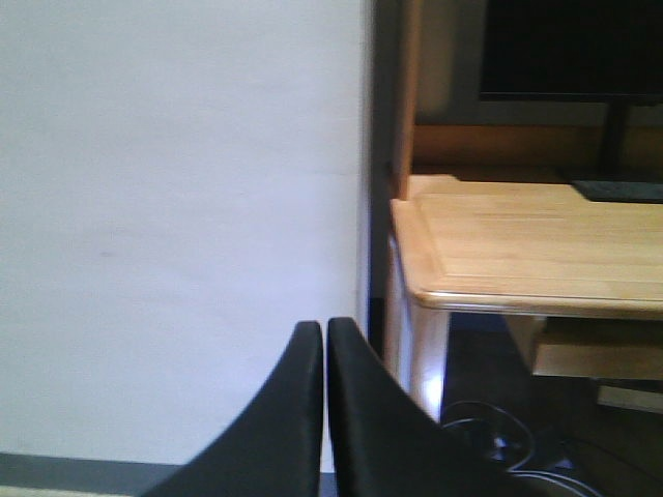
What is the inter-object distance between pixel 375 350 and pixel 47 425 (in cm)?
73.2

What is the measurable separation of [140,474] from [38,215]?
618mm

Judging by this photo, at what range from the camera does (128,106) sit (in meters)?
0.804

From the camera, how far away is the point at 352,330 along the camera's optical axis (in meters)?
0.107

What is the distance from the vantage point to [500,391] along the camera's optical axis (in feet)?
4.923

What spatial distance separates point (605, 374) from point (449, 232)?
253mm

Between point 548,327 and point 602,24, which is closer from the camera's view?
point 548,327

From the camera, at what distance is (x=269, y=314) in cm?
94.2

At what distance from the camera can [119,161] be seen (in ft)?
2.762

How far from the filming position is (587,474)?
4.078 ft

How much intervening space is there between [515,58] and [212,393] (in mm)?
818

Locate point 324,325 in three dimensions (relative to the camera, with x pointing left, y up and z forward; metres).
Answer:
(-0.008, -0.174, 0.899)

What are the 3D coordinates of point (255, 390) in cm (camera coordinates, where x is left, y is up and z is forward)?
(12.7, -32.3, 101.1)

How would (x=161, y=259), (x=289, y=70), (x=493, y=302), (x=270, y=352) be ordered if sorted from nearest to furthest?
1. (x=493, y=302)
2. (x=289, y=70)
3. (x=161, y=259)
4. (x=270, y=352)

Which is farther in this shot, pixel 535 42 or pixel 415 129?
pixel 415 129

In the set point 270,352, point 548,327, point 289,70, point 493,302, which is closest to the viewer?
point 493,302

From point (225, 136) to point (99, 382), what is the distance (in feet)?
1.908

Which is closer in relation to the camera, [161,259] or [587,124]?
[161,259]

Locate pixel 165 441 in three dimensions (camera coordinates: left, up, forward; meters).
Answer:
(0.323, -0.449, 1.079)

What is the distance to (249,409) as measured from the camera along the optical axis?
7.8 centimetres

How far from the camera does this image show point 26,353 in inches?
40.05

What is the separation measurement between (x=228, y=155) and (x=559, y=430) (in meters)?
1.151

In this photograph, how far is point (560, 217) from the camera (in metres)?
0.769
